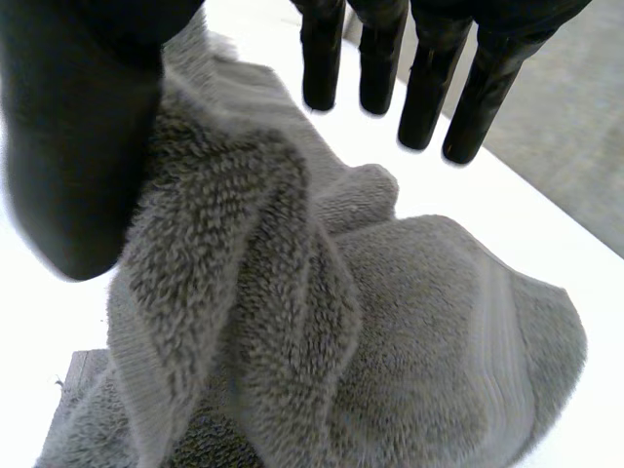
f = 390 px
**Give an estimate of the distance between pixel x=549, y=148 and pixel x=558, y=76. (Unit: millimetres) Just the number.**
102

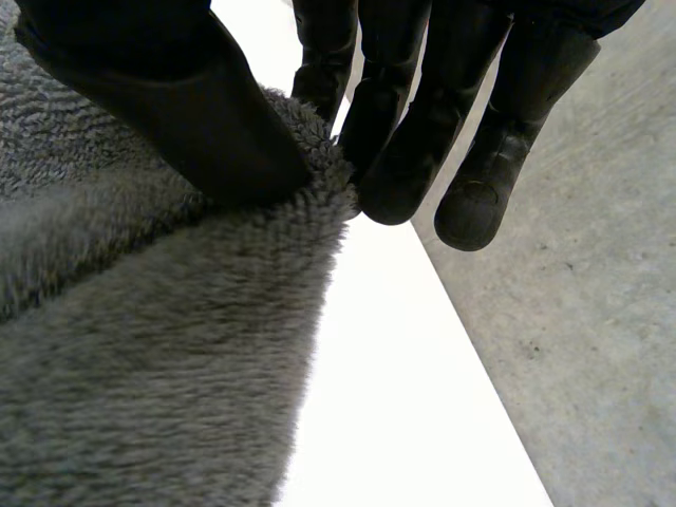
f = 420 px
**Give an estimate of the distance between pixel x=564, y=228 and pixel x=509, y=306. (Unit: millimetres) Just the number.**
126

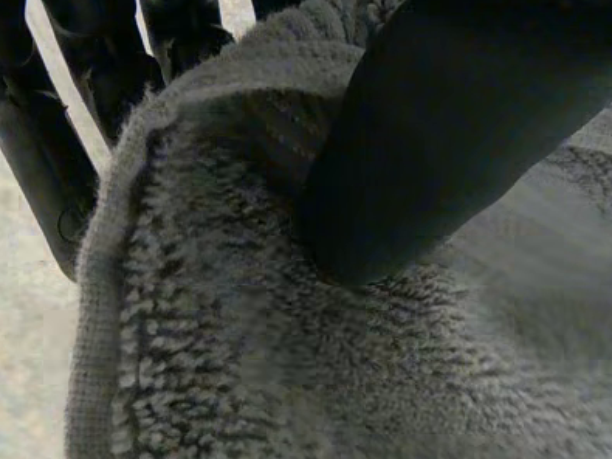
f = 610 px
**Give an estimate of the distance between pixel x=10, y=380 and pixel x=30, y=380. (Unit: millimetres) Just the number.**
22

